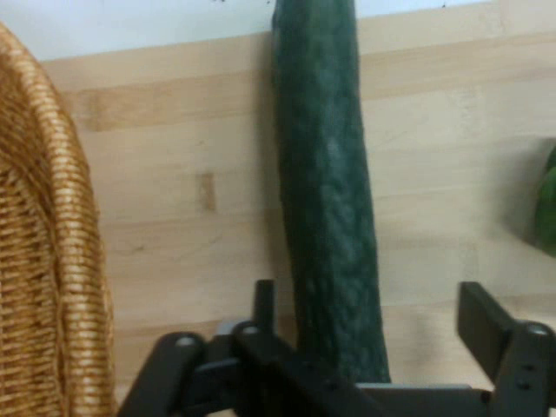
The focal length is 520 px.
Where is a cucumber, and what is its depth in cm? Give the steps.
Pixel: (325, 188)
Edges: (280, 196), (369, 187)
Apparent size = √((369 − 280)² + (196 − 187)²) = 89 px
Actual size ≈ 3.7 cm
Depth = focal length × actual size / apparent size = 520 × 3.7 / 89 = 21.6 cm
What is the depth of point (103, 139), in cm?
26.2
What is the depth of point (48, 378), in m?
0.227
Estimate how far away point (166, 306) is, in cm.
24.1
